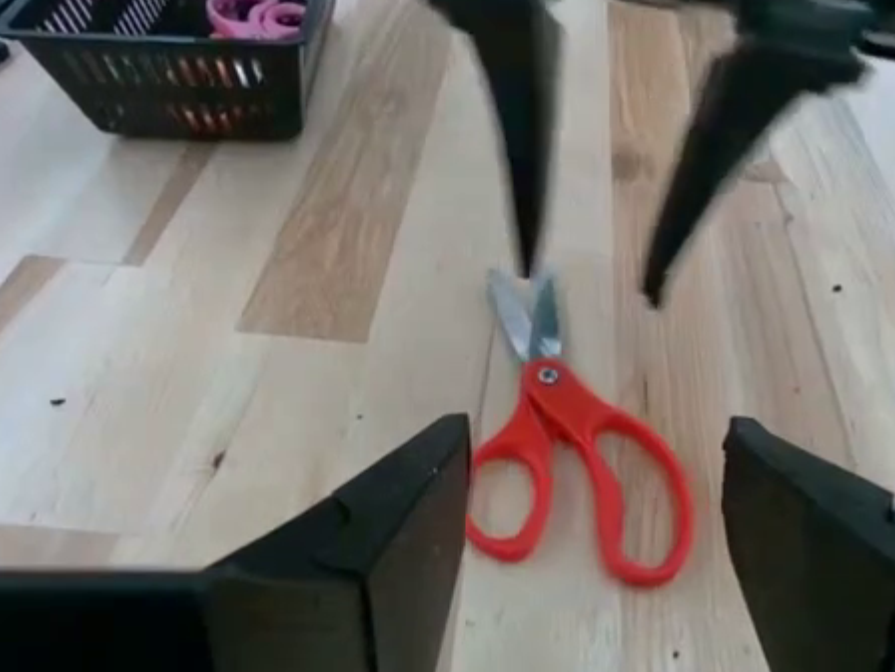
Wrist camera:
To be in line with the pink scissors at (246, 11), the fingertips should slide 6.6 in to the left.
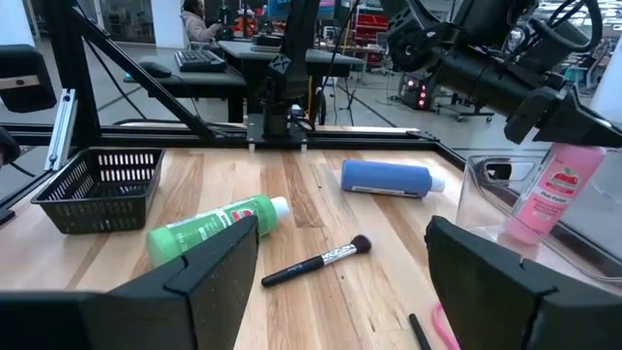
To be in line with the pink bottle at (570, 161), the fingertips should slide 10.8 in to the right.
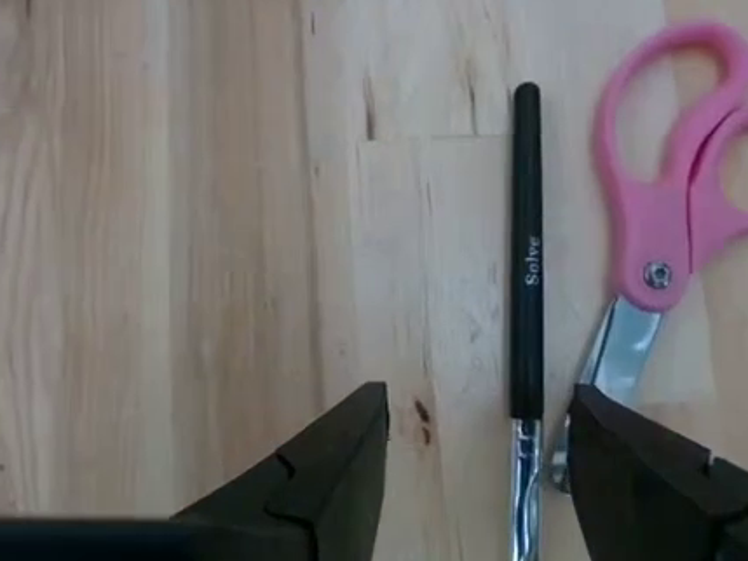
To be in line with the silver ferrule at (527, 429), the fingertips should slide 0.6 in to the right.
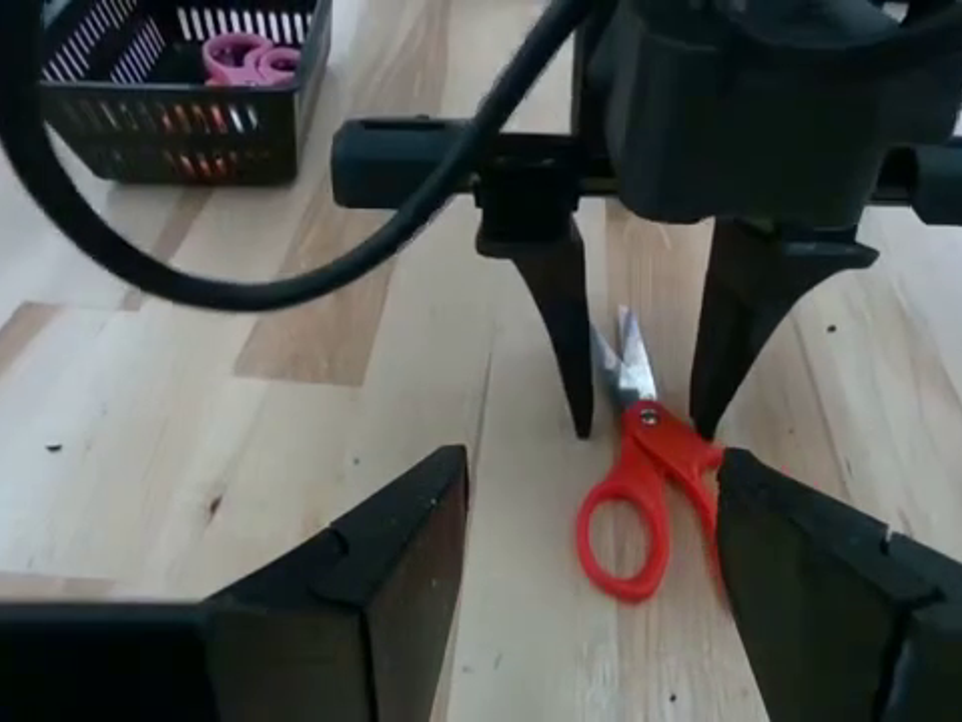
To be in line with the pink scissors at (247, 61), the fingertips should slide 6.3 in to the left.
